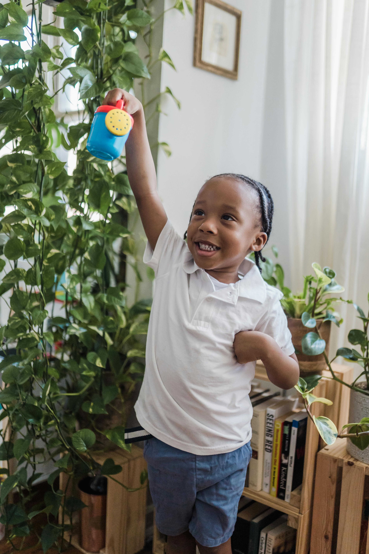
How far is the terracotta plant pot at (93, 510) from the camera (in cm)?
138.4
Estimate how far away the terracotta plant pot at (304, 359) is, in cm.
120.7
